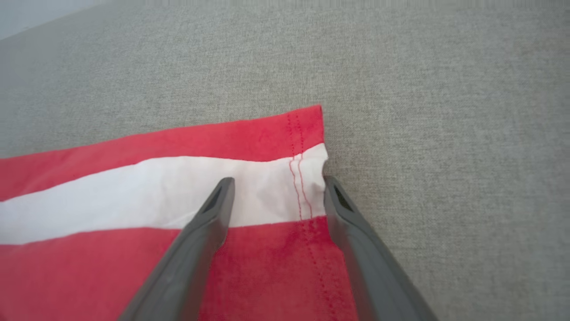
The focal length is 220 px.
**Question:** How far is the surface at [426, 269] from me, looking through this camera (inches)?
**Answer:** 3.8

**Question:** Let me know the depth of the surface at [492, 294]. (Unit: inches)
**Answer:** 3.5

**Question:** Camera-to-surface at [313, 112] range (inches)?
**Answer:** 4.9

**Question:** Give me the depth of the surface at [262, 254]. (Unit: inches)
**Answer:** 4.3

